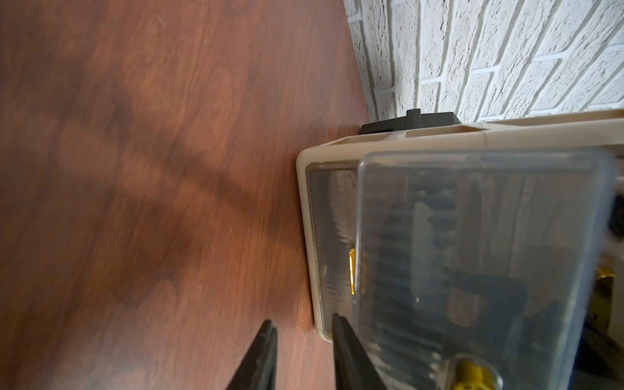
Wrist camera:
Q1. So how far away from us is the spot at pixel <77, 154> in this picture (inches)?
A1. 2.8in

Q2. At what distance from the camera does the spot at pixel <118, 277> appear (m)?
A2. 0.083m

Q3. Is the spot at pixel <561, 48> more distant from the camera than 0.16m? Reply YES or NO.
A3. YES

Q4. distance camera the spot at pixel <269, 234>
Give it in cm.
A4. 17.1cm

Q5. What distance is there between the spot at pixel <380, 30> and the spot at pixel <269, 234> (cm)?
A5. 40.7cm

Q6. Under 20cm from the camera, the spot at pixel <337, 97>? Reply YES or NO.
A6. NO

